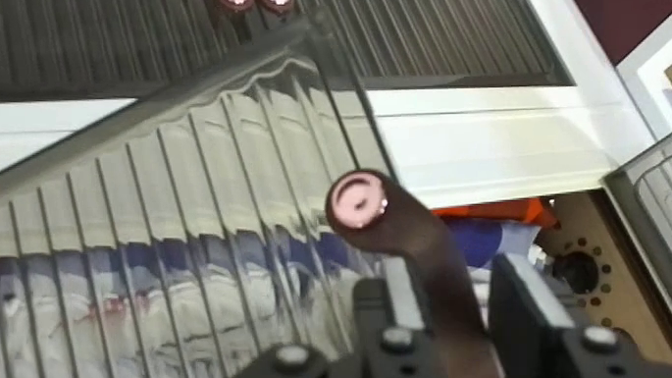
How distant is the spot at pixel (124, 13) from the spot at pixel (43, 16) in mm?
Going straight from the spot at pixel (43, 16) to the spot at pixel (124, 13) covers 37 millimeters.
Depth estimate for the spot at pixel (472, 141), please. Give it in mm.
The spot at pixel (472, 141) has a depth from the camera of 401 millimeters.
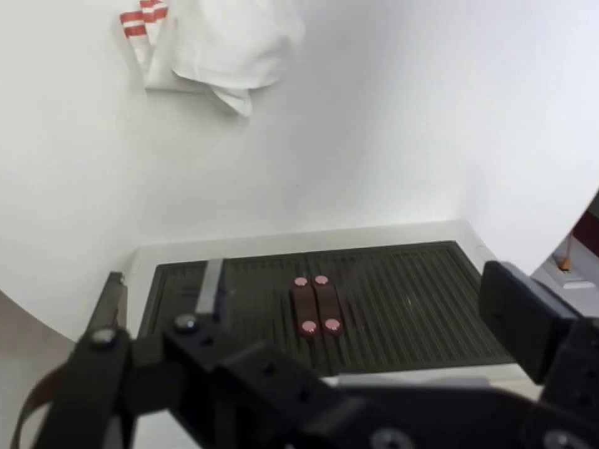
How distant is the spot at pixel (203, 349) from the spot at pixel (444, 154) in mm?
Going straight from the spot at pixel (444, 154) to the spot at pixel (203, 349) covers 546 millimeters.
Depth estimate for the spot at pixel (381, 316), please. Give it in mm.
The spot at pixel (381, 316) has a depth from the camera of 493 millimeters.
